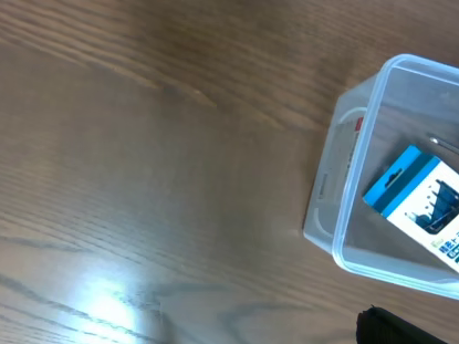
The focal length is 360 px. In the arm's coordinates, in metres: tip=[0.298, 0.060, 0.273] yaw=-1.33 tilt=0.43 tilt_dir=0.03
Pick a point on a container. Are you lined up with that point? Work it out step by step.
Container: at (426, 98)
Spot straight below the gripper: (157, 220)
Offset right in the image ≈ 0.272 m
Offset up in the image ≈ 0.128 m
Image right, in the arm's axes = (cos(yaw), sin(yaw)) = (cos(-1.33), sin(-1.33)) = (0.238, -0.971)
Image up, in the arm's axes = (-sin(yaw), cos(yaw)) = (0.971, 0.238)
Move = offset right · image right + offset up · image up = 0.272 · (0.238, -0.971) + 0.128 · (0.971, 0.238) = (0.189, -0.234) m
Target = tip + move = (0.298, 0.060) + (0.189, -0.234) = (0.487, -0.174) m
Distance to move = √(0.189² + (-0.234)²) = 0.301 m
Lined up (within 0.02 m)? 0.301 ≥ 0.02, so no
